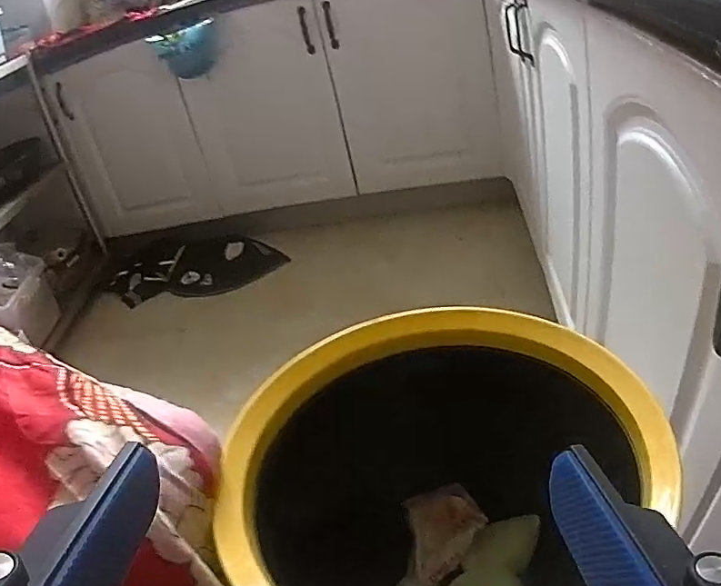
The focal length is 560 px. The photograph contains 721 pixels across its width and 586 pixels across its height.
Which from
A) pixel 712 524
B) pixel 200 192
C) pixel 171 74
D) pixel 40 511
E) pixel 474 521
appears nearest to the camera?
pixel 40 511

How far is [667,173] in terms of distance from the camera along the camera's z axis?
14.64 inches

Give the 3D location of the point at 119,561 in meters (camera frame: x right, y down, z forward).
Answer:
(-0.044, 0.049, 0.088)

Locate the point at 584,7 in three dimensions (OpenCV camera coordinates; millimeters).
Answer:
(232, -297, 491)

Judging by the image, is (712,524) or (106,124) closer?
(712,524)

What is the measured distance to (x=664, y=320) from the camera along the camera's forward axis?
16.46 inches

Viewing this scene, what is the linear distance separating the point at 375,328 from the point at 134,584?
0.801 feet

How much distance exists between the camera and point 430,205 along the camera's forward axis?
1583 mm

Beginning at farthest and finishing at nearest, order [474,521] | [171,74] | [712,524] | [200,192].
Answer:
[200,192]
[171,74]
[474,521]
[712,524]

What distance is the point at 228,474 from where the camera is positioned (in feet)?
1.034

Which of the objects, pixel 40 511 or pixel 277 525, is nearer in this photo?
pixel 40 511

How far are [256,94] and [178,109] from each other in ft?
0.763

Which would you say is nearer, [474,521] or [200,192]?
[474,521]

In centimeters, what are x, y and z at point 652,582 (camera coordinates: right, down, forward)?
(4.5, 4.4, 6.8)

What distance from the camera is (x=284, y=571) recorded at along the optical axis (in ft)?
1.034

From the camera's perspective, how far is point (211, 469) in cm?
29.6

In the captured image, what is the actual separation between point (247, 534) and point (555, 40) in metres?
0.697

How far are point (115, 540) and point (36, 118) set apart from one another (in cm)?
175.2

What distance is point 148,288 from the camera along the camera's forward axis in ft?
5.124

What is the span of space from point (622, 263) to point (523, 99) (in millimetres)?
614

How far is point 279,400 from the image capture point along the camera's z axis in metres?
0.366

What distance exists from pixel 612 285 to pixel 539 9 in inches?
16.93

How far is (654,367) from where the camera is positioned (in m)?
0.456
